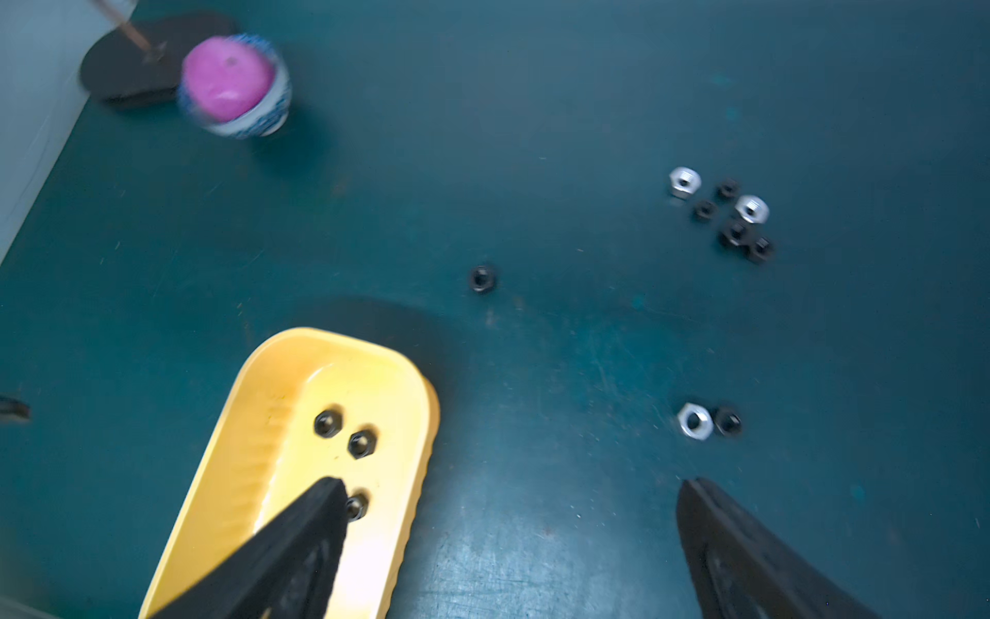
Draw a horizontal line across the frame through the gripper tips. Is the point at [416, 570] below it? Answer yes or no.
yes
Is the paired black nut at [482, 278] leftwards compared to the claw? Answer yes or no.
yes
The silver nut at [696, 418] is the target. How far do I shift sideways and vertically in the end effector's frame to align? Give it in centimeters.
16.7 centimeters to the right, then 12.5 centimeters down
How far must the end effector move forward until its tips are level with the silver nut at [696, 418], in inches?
around 6.5 inches
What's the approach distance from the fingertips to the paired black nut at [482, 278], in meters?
around 0.264 meters
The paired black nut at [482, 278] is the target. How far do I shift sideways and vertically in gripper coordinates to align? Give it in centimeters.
1.9 centimeters to the left, then 4.7 centimeters down
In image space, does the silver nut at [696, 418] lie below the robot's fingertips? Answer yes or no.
no
